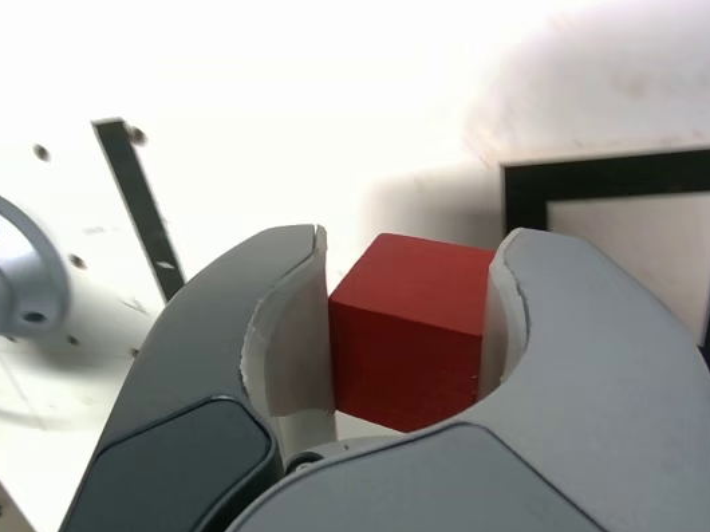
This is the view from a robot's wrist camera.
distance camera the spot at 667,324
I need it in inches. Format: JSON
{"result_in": 3.0}
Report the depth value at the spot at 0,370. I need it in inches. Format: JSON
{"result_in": 15.1}
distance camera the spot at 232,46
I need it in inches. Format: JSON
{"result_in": 8.6}
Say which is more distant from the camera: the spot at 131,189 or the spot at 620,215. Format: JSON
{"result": "spot at 131,189"}
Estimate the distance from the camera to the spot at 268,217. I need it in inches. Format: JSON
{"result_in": 10.0}
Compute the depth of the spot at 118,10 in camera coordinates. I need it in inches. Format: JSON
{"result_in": 8.7}
